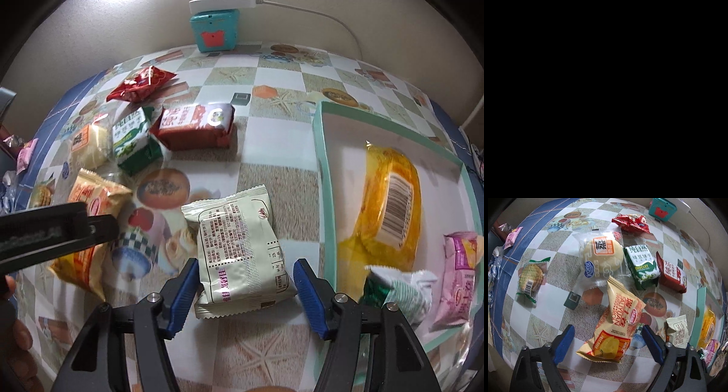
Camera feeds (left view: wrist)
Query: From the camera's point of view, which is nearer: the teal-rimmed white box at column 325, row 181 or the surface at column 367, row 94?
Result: Of the teal-rimmed white box at column 325, row 181 and the surface at column 367, row 94, the one in front from the camera's view is the teal-rimmed white box at column 325, row 181.
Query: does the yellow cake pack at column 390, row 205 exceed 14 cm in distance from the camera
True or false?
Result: false
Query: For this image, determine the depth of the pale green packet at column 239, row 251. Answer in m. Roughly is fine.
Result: The distance from the camera to the pale green packet at column 239, row 251 is 0.11 m.
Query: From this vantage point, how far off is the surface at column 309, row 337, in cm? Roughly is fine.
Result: The surface at column 309, row 337 appears at a camera distance of 10 cm.
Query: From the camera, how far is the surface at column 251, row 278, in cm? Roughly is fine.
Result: In this image, the depth of the surface at column 251, row 278 is roughly 10 cm.
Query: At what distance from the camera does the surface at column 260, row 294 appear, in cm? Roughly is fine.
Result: The surface at column 260, row 294 is at a depth of 10 cm.
